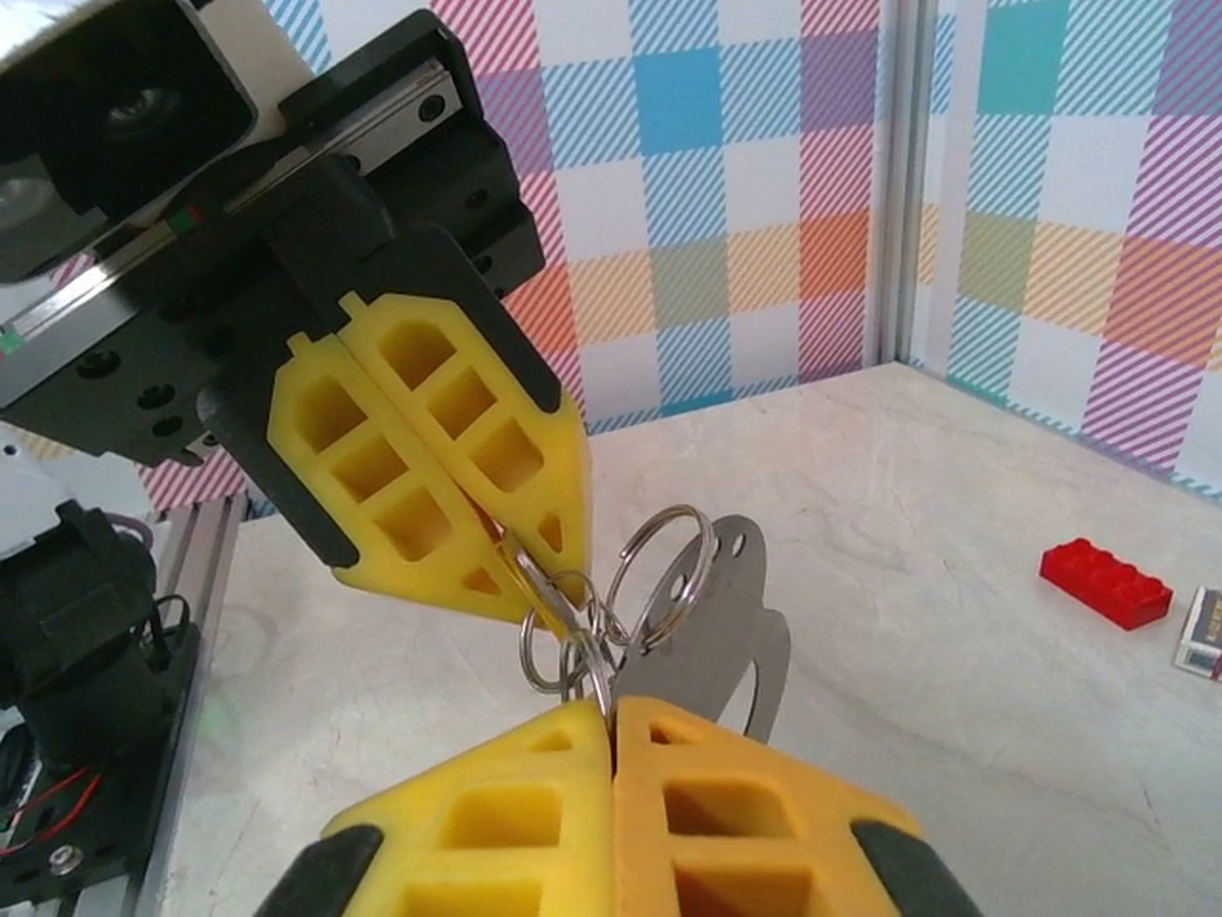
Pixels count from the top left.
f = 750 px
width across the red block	34mm.
